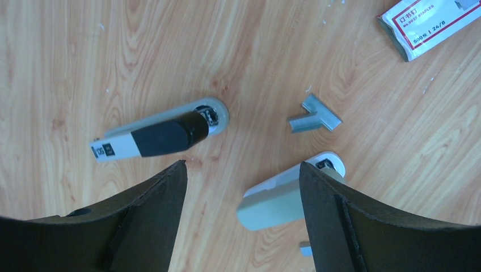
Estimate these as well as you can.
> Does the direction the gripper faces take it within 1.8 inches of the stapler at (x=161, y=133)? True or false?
False
